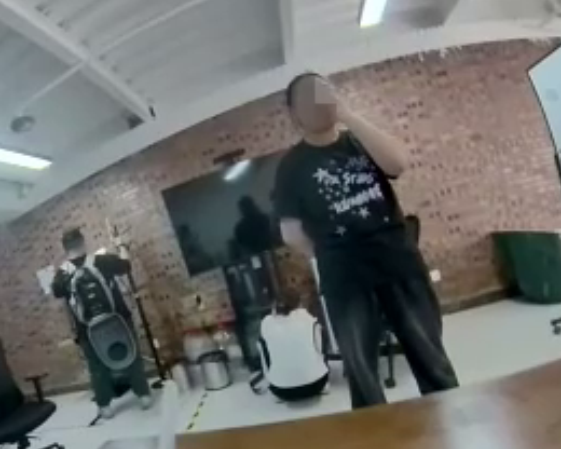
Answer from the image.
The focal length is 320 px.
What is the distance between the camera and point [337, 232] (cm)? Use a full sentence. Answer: The estimated depth of point [337, 232] from the camera is 120.2 cm.
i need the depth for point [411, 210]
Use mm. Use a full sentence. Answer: Point [411, 210] is at a depth of 3135 mm.
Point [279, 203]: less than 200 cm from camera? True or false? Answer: True.
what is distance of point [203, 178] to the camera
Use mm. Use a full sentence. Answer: Point [203, 178] lies at roughly 2458 mm from the camera.
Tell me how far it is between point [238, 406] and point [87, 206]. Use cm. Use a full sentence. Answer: The Euclidean distance from point [238, 406] to point [87, 206] measures 271.7 cm.
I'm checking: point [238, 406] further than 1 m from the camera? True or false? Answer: True.
